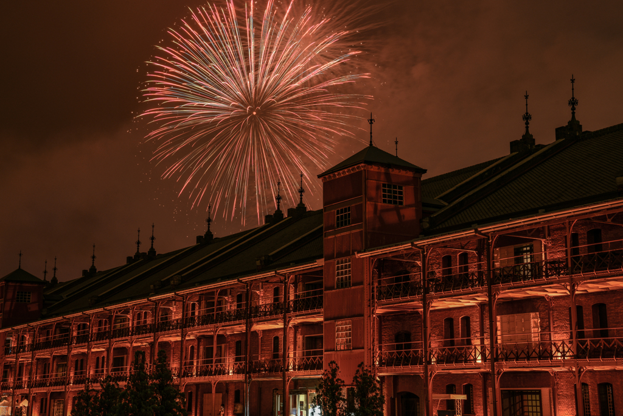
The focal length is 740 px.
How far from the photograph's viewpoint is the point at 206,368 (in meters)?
53.2

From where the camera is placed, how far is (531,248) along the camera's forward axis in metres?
35.4

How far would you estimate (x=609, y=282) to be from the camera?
3016 centimetres

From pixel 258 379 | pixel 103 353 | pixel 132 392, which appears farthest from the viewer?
pixel 103 353

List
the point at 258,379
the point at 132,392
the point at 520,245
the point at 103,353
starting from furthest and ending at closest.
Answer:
the point at 103,353 > the point at 258,379 > the point at 520,245 > the point at 132,392

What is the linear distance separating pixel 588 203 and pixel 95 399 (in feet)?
77.0

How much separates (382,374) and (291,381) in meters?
11.2

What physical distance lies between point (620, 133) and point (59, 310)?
197 ft

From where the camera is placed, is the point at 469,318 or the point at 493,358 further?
the point at 469,318

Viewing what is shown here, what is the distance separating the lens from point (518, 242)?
35.9 metres

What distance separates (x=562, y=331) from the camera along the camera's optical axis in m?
31.6

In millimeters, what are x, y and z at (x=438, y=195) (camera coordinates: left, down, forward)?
(-8052, -807, 47062)

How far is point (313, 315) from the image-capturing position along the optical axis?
44500 millimetres

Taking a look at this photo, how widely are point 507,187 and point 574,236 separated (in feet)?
25.4

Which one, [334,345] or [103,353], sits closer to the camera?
[334,345]

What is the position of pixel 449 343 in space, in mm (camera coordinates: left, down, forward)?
(-7174, 7063, 38781)

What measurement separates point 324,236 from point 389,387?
31.0 ft

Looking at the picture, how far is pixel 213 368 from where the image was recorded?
5116cm

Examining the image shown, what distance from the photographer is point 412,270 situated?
40781mm

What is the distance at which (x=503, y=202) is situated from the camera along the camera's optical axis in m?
38.8

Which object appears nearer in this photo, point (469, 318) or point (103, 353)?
point (469, 318)

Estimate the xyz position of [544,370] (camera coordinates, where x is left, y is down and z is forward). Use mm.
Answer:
(-10250, 7128, 32812)

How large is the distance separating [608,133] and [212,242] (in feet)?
151
